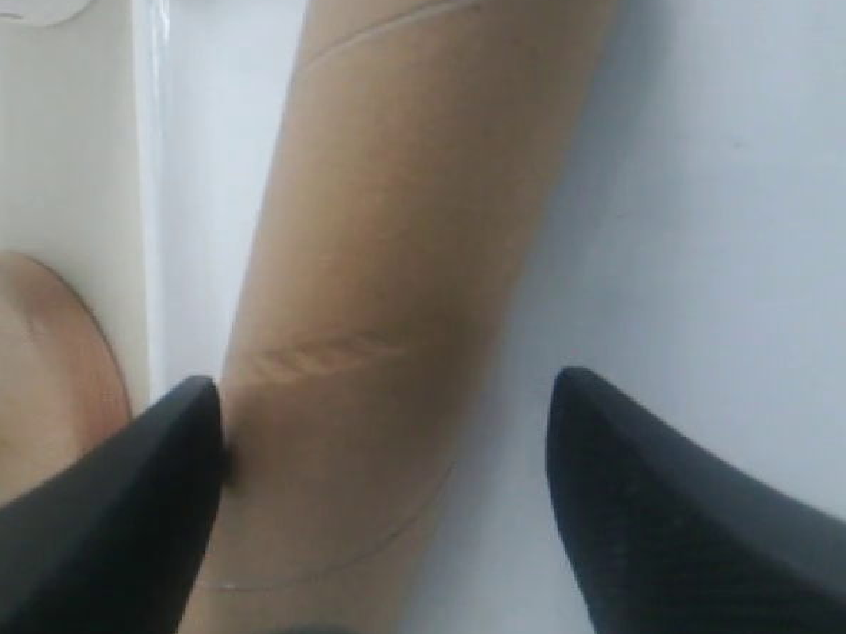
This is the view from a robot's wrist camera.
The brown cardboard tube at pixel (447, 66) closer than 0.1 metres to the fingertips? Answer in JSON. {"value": true}
